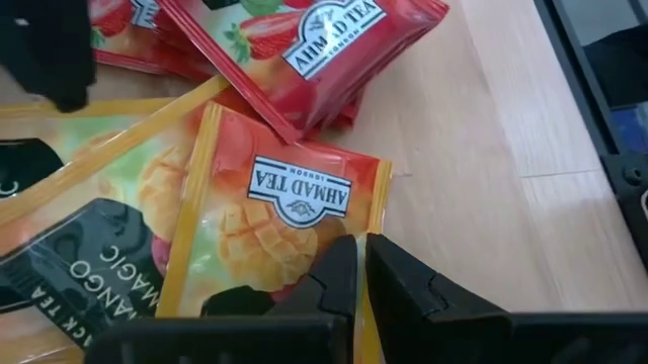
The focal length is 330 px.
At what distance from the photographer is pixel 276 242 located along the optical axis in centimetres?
9.1

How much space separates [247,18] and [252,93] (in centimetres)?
2.4

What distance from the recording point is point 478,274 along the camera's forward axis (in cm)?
11.1

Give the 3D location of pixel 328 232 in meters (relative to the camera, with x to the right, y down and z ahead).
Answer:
(0.000, 0.014, 0.097)

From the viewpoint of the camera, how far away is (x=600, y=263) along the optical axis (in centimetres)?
12.1

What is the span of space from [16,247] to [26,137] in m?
0.030

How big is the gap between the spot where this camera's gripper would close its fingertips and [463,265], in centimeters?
3.7

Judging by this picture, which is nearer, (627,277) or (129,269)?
(129,269)

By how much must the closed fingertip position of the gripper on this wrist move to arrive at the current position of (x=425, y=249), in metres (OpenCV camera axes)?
(0.023, 0.002, 0.001)

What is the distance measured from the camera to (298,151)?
3.77 inches

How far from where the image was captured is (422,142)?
0.404 feet

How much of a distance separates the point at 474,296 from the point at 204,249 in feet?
0.209

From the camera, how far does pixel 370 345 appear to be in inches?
3.72

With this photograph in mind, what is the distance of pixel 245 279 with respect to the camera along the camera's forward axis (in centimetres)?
8.6

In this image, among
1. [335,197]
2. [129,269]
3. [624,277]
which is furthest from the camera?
[624,277]

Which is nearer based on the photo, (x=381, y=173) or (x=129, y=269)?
(x=129, y=269)

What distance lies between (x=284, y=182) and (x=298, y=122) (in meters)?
0.017

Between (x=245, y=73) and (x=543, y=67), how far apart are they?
13.4 centimetres

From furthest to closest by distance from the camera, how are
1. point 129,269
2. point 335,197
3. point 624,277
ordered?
point 624,277 → point 335,197 → point 129,269

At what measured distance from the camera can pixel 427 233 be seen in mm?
112

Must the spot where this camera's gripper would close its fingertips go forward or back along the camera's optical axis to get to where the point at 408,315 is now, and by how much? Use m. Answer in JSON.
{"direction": "back", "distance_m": 0.042}

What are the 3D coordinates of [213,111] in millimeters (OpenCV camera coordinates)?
(-31, -20, 89)

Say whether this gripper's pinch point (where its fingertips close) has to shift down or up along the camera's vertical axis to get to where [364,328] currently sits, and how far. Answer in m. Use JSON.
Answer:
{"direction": "down", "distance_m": 0.022}

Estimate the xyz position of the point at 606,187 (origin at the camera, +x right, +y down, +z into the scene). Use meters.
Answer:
(0.113, 0.001, 0.132)

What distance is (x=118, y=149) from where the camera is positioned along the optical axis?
0.085m

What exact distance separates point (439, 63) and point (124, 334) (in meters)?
0.139

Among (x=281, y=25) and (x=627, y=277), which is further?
(x=627, y=277)
